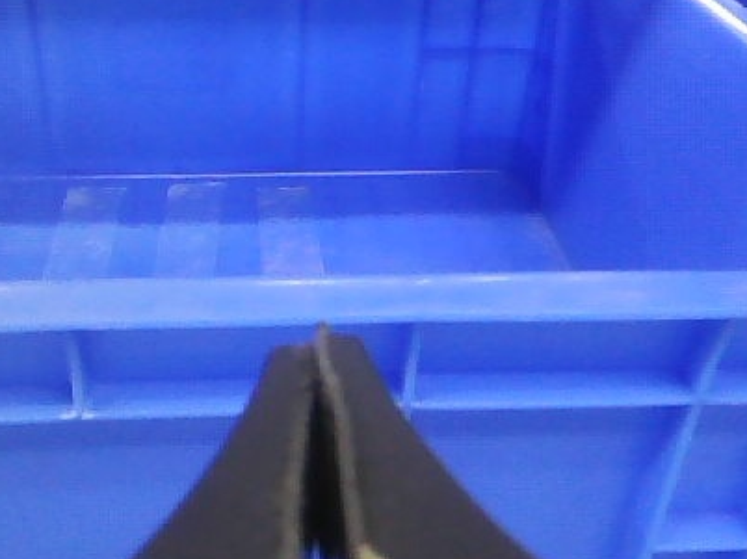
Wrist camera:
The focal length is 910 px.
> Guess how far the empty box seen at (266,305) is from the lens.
Roughly 186 mm from the viewpoint.
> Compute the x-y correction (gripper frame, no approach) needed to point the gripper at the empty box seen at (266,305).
It's 10 mm left and 22 mm down.
